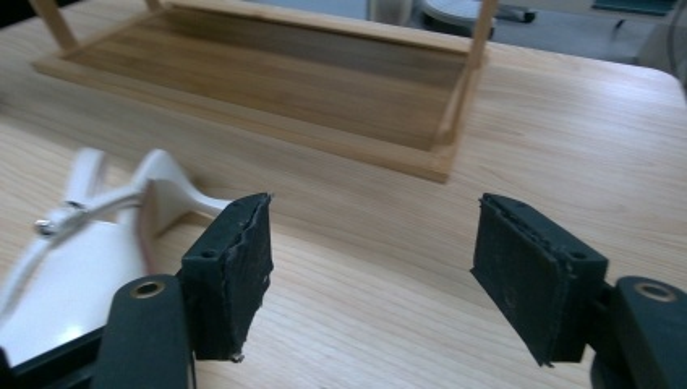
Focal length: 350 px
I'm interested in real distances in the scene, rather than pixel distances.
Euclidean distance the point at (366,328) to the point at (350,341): 1.1 cm
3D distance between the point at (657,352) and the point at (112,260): 16.6 cm
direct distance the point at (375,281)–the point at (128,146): 23.6 cm
